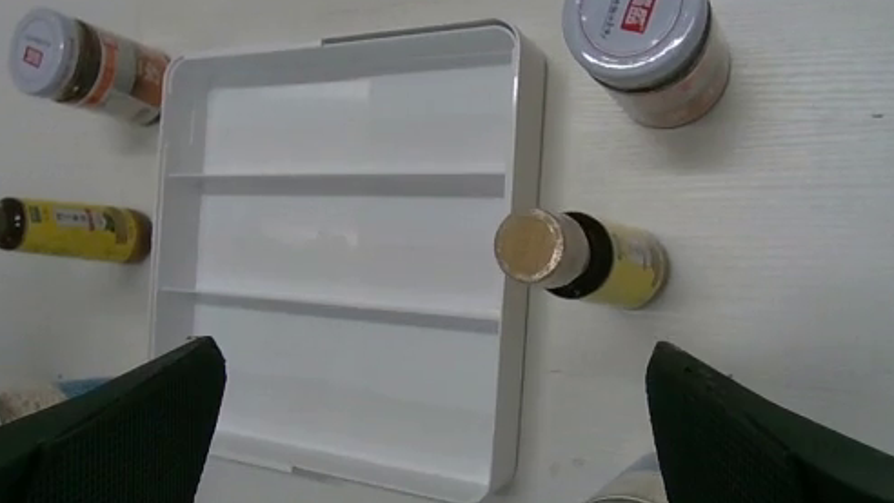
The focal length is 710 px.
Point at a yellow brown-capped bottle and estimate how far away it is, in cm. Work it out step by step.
Pixel: (113, 235)
Edge pixels: (31, 251), (36, 200)
Span in pixels = √((36 − 31)² + (251 − 200)²) = 51 px
Real span ≈ 3.5 cm
Distance from the camera = focal length × real span ÷ span in pixels = 710 × 3.5 ÷ 51 = 48.7 cm
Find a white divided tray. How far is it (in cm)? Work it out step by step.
Pixel: (344, 173)
Edge pixels: (331, 474), (356, 39)
Span in pixels = √((356 − 331)² + (474 − 39)²) = 436 px
Real span ≈ 27.2 cm
Distance from the camera = focal length × real span ÷ span in pixels = 710 × 27.2 ÷ 436 = 44.3 cm
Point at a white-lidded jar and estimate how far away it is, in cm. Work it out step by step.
Pixel: (638, 22)
Edge pixels: (583, 67), (710, 4)
Span in pixels = √((710 − 583)² + (67 − 4)²) = 142 px
Real span ≈ 5.7 cm
Distance from the camera = focal length × real span ÷ span in pixels = 710 × 5.7 ÷ 142 = 28.5 cm
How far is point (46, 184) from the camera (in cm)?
62.5
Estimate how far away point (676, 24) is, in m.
0.294
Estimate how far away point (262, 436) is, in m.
0.497
